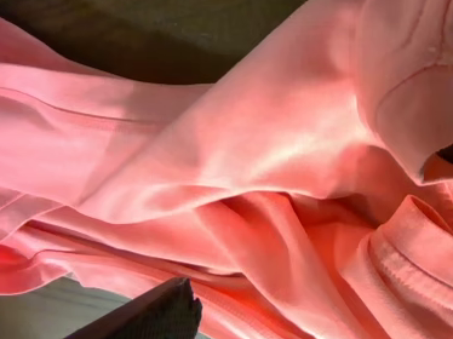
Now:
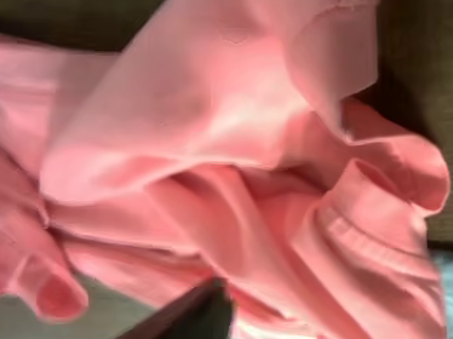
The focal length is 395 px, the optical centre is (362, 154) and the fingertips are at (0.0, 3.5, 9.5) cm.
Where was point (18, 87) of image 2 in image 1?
[83, 113]
